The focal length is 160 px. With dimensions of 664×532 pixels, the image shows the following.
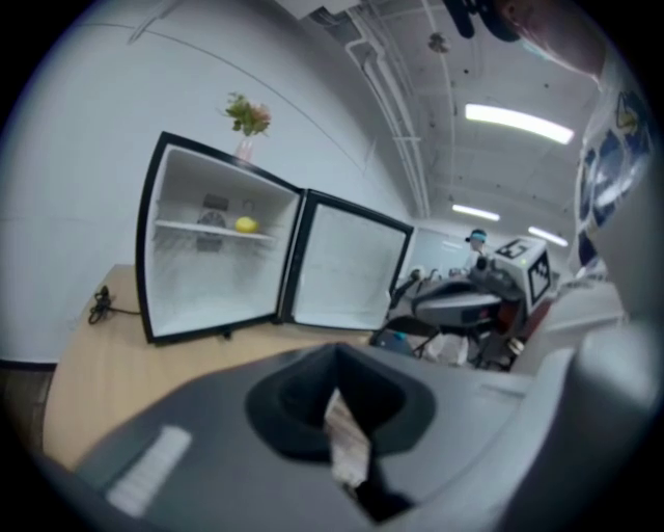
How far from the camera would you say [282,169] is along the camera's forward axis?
1.06 metres

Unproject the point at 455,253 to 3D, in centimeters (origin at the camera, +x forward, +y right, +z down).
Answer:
(345.3, 321.1, -34.4)

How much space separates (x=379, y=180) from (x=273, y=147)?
1.85 meters

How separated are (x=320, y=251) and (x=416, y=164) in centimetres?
264.4

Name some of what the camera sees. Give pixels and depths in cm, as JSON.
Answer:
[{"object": "corn", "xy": [246, 224], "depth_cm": 40.1}]

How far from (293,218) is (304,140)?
1.12 meters

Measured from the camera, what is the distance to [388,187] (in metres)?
2.59

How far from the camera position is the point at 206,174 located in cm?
31.4

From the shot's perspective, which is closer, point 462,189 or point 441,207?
point 462,189

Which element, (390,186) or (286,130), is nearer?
(286,130)

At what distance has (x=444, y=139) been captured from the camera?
2.06 m

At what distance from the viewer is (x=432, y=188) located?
342.5 cm

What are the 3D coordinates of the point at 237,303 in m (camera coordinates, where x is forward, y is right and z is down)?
(0.489, -0.334, 0.132)

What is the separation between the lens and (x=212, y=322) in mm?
355

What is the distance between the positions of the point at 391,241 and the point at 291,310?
0.42 metres

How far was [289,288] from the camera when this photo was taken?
1.588 ft

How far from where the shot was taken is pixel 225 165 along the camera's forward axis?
0.897 ft

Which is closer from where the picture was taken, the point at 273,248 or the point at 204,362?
the point at 204,362
